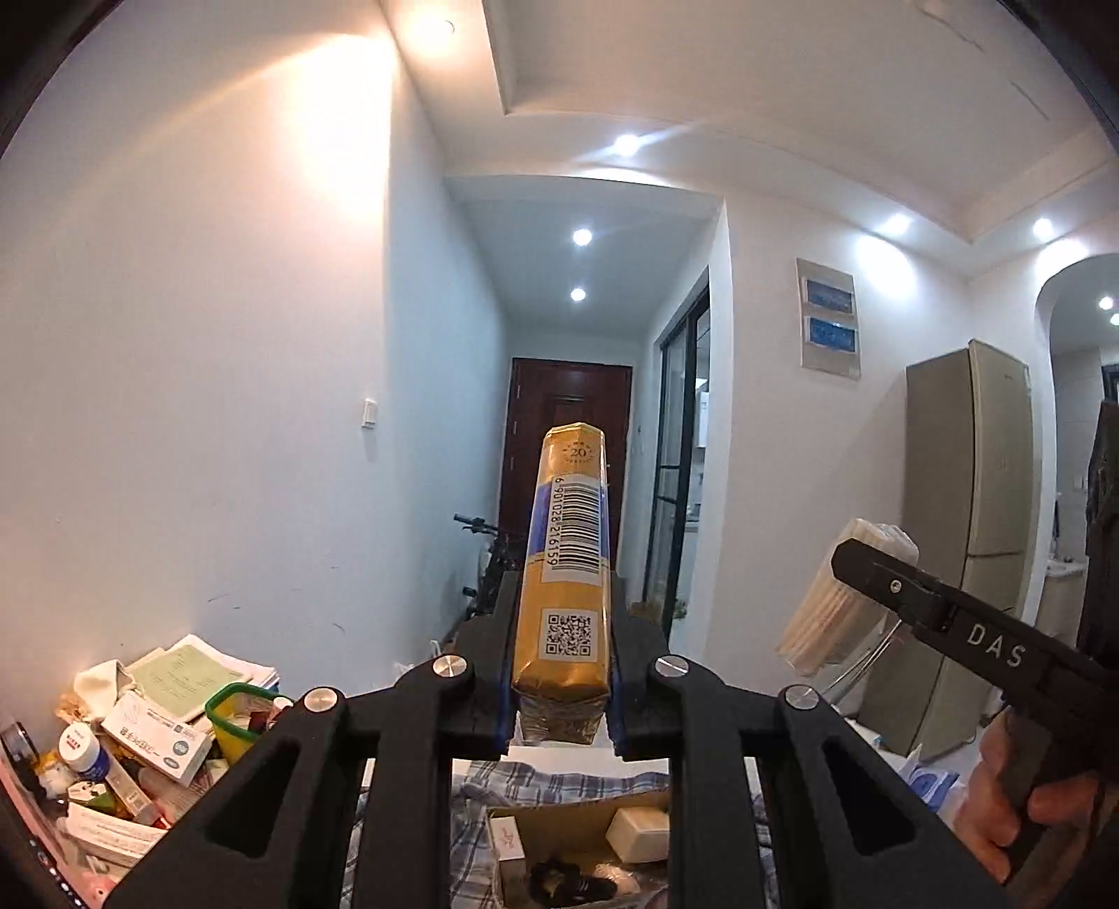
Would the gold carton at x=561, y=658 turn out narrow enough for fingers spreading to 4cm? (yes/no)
yes
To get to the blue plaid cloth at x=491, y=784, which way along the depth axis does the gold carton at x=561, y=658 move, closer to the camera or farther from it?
farther
